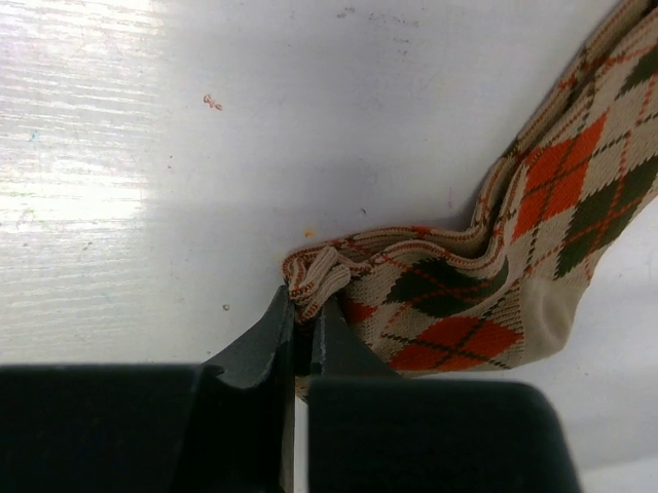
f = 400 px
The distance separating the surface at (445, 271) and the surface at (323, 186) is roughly 6.2 cm.
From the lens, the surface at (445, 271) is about 16.4 cm away.
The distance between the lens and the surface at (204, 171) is 13.1 cm.
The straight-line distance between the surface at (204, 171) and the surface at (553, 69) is 13.0 cm.
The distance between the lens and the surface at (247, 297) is 15.7 cm.
